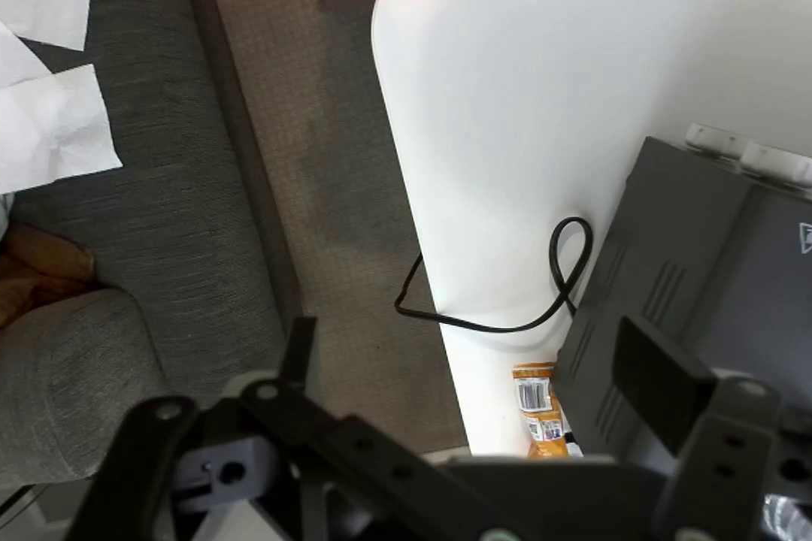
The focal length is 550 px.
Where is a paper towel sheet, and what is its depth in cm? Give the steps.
Pixel: (26, 134)
Opposite edges: (13, 85), (38, 185)
Apparent size = sqrt((38 - 13)^2 + (185 - 85)^2) = 103 px
Real size: about 15.1 cm
Depth = focal length * real size / apparent size = 550 * 15.1 / 103 = 80.6 cm
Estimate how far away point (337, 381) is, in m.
1.439
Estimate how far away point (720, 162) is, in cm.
34.7
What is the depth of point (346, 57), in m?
1.209
